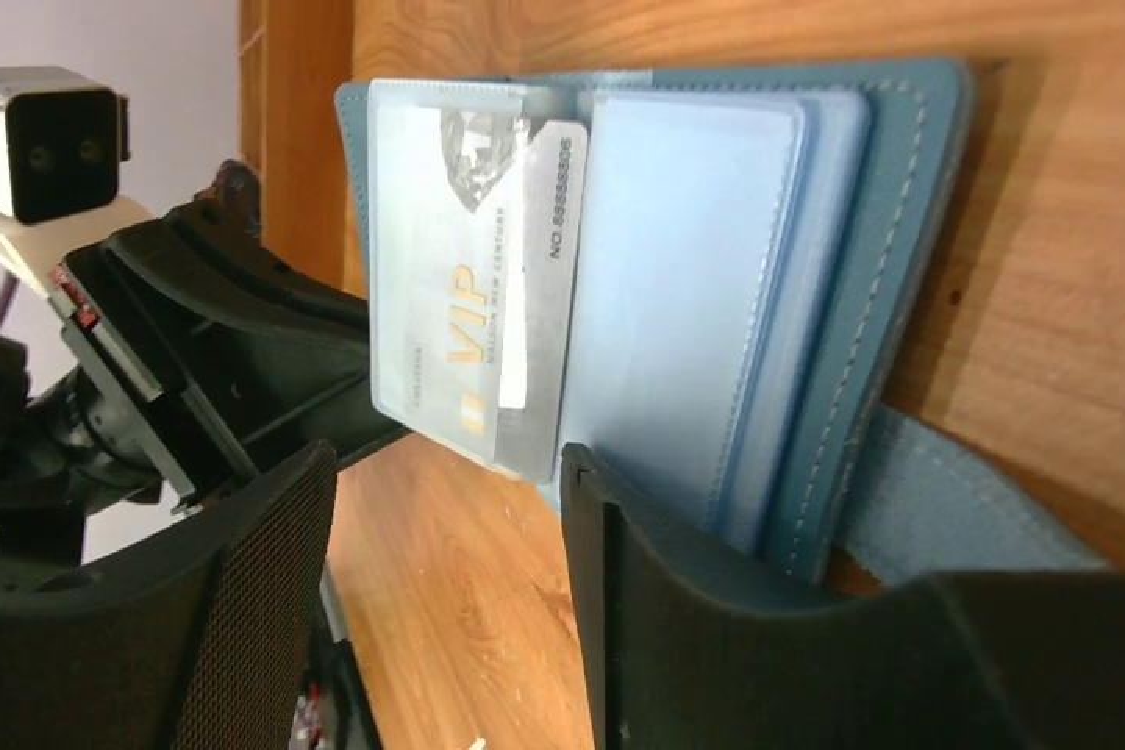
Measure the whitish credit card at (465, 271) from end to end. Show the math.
Physical span ≈ 8.6 cm
Edge pixels: (448, 446), (481, 115)
Apparent span = √((481 - 448)² + (446 - 115)²) = 333 px
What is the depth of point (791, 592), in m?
0.069
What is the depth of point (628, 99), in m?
0.119
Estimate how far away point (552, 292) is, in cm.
14.7
